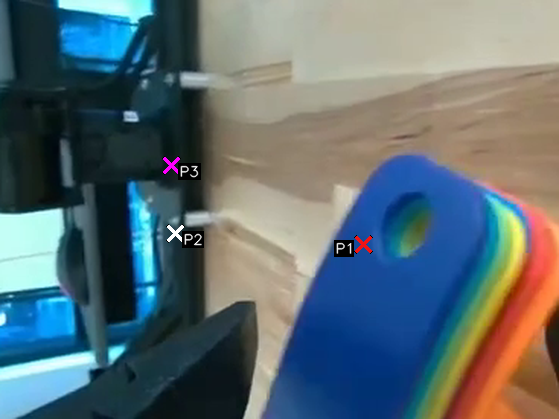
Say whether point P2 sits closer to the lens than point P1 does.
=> No
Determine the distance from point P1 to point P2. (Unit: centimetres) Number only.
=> 35.7
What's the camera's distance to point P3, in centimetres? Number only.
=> 40.9
